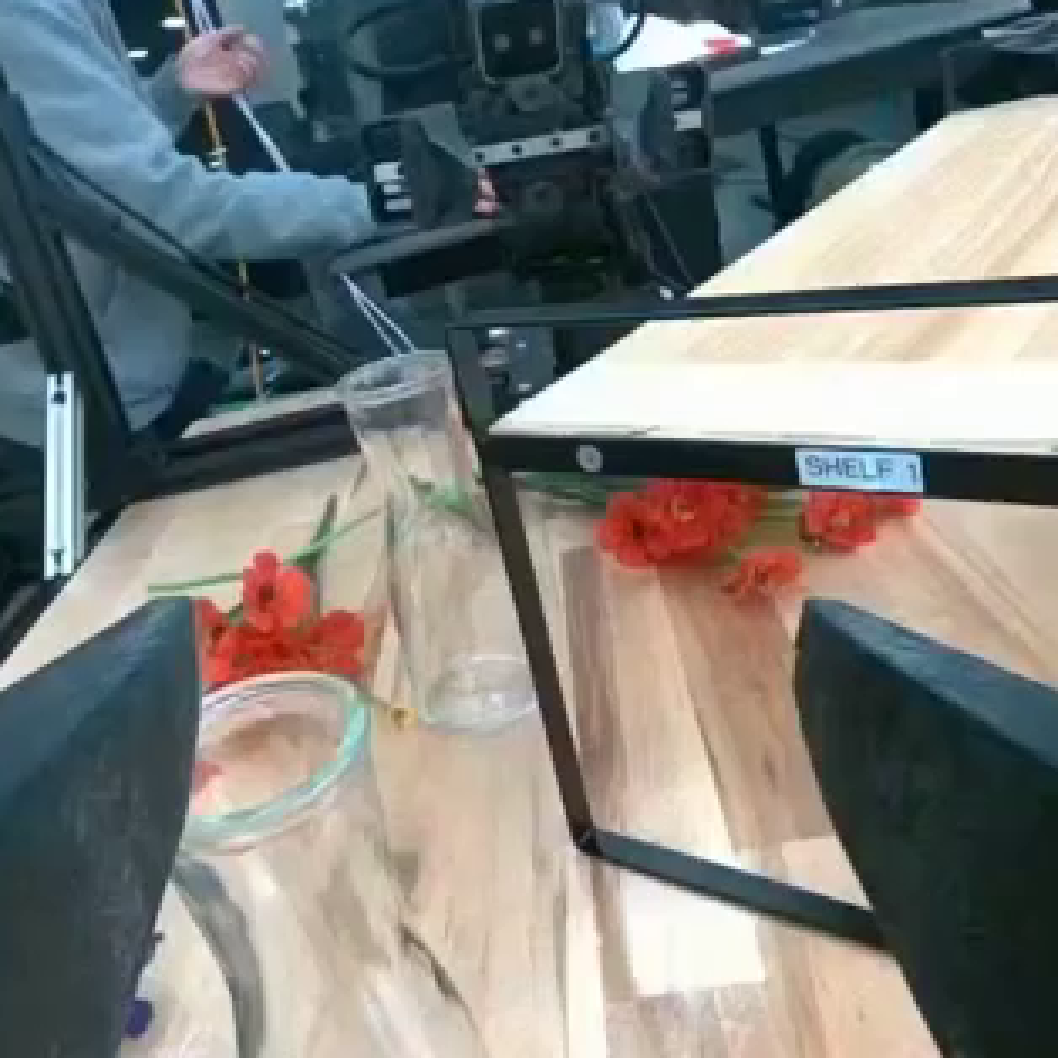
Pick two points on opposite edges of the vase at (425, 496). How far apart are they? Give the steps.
Actual size: about 15.2 cm
Edges: (393, 357), (479, 728)
Size in pixels = sqrt((479 - 393)^2 + (728 - 357)^2) = 381 px
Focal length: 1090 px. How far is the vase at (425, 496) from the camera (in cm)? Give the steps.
Depth = focal length * actual size / size in pixels = 1090 * 15.2 / 381 = 43.5 cm
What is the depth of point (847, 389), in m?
0.27
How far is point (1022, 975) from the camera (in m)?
0.07
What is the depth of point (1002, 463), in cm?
21.6
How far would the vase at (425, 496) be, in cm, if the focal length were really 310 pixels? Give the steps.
Depth = focal length * actual size / size in pixels = 310 * 15.2 / 381 = 12.4 cm
